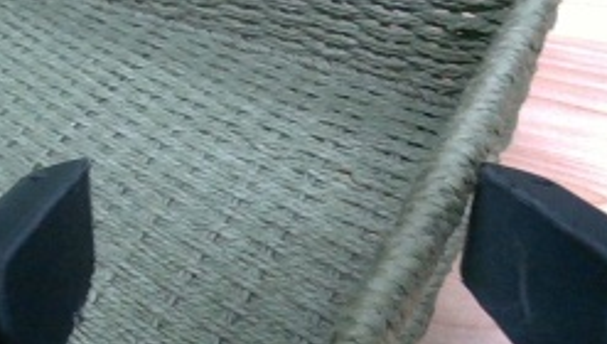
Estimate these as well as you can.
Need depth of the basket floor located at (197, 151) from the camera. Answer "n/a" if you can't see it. around 249 millimetres
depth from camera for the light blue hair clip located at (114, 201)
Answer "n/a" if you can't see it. n/a
